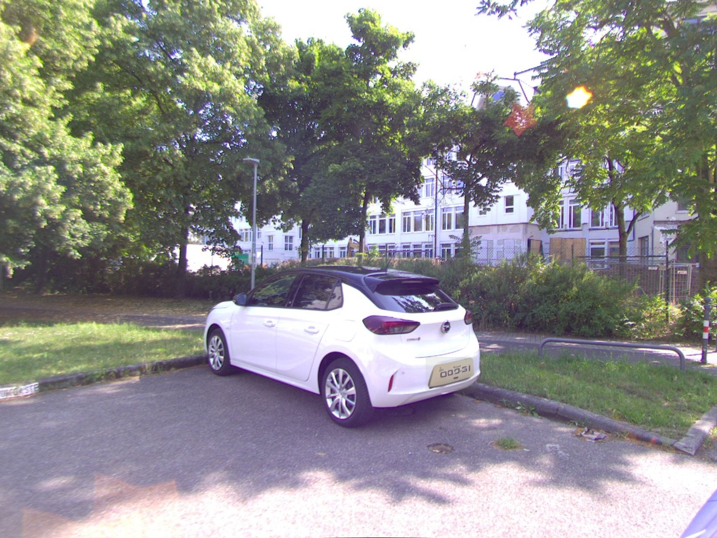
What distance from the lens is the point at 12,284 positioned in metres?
25.7

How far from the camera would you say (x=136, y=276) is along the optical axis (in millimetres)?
19357

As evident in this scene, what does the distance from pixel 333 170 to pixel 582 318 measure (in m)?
7.87

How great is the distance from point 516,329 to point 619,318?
2.30 m

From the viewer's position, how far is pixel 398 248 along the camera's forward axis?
2324 inches

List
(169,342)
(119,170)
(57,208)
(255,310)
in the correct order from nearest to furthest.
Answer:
(255,310), (169,342), (57,208), (119,170)

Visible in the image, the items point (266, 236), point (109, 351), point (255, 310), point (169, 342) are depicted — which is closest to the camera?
point (255, 310)

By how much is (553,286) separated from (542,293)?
1.04 feet

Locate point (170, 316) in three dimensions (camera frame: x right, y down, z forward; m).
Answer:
(-5.41, 1.32, 13.15)

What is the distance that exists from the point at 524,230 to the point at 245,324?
135 ft

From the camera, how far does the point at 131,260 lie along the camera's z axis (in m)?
21.5

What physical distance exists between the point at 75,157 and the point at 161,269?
10.6 metres

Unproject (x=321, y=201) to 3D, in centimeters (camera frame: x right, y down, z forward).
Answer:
(-109, -197, 1353)

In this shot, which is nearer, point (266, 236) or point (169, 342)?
point (169, 342)

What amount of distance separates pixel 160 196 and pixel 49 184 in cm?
366

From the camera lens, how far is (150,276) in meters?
20.1

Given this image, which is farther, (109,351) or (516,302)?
(516,302)

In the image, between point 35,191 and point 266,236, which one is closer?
point 35,191

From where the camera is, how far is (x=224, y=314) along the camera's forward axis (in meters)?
5.42

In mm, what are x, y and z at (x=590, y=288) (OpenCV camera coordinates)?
(5486, 454, 10235)

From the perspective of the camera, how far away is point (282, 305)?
4830mm

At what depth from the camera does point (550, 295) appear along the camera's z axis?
10.6 meters

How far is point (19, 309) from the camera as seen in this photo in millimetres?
15046
